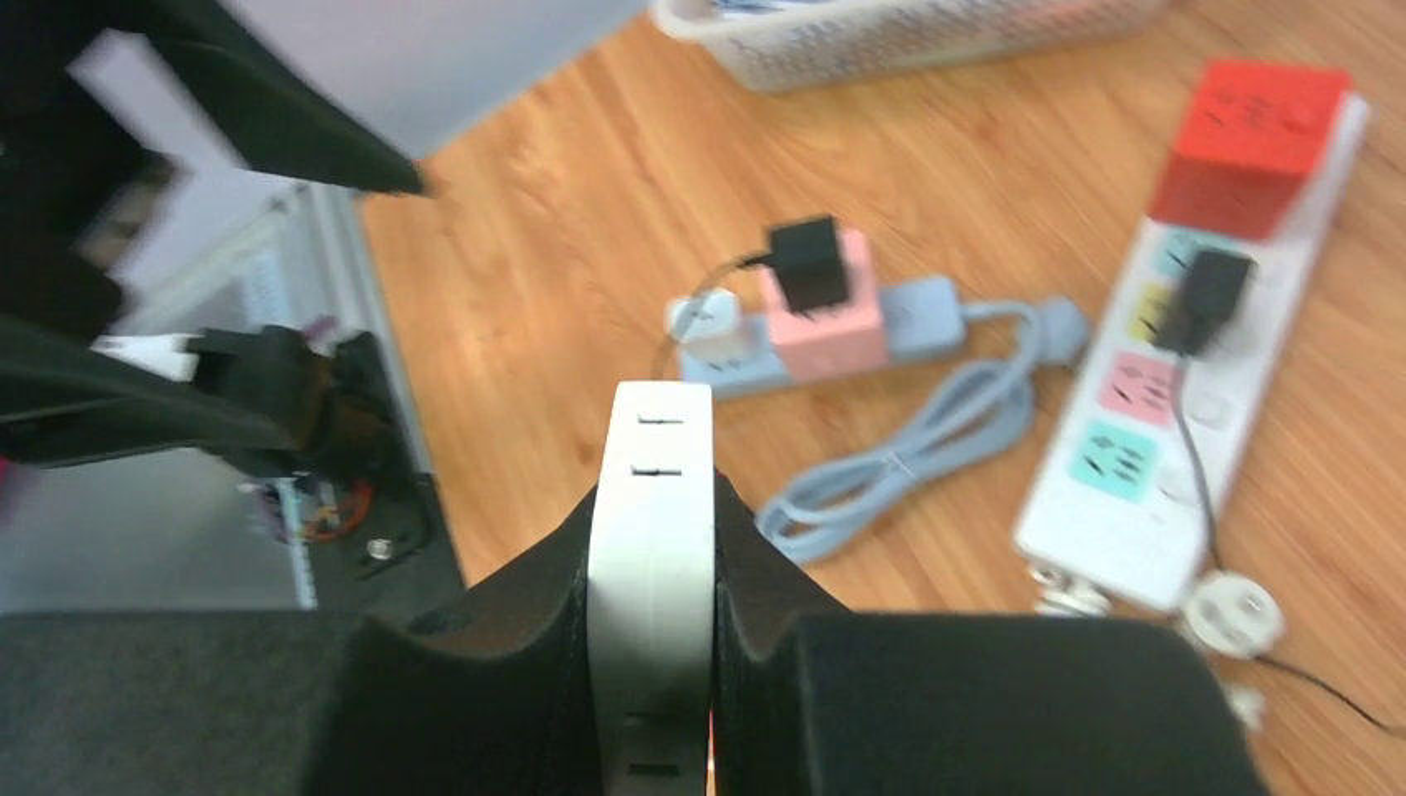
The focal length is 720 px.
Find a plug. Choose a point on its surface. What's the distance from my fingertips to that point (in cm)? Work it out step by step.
Where the fingertips would meet: pixel (667, 487), depth: about 14.9 cm
Plug: pixel (1207, 297), depth: about 32.6 cm
Ahead = object depth - fingertip depth = 32.6 - 14.9 = 17.7 cm
Right of the fingertips: about 24.3 cm
Down from the fingertips: about -6.4 cm
Total distance = sqrt(ahead^2 + right^2 + down^2) = sqrt(17.7^2 + 24.3^2 + (-6.4)^2) = 30.7 cm
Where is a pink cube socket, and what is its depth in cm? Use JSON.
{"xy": [833, 340], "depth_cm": 38.2}
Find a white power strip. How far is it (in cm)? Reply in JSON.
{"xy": [1110, 529], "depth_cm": 35.1}
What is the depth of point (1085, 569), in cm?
34.9
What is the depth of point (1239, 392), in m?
0.35
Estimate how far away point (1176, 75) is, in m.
0.45
